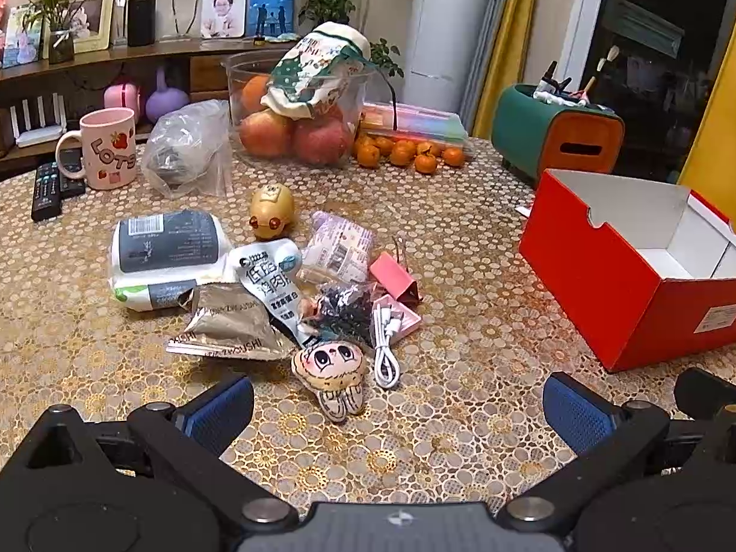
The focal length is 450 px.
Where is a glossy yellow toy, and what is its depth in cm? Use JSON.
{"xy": [272, 212], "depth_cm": 45.9}
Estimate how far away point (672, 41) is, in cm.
178.4
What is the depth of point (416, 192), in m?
0.635
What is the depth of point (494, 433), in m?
0.319
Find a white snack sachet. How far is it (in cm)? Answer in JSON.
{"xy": [275, 284], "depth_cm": 37.0}
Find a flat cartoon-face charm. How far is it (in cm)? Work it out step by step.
Position in the image: (332, 371)
Edges: (311, 340), (362, 408)
Size in the image = sqrt((362 - 311)**2 + (408 - 340)**2) = 85 px
Physical size ~ 6.1 cm
Depth = focal length * physical size / size in the image = 450 * 6.1 / 85 = 32.3 cm
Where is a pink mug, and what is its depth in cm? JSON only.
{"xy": [106, 158], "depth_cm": 49.7}
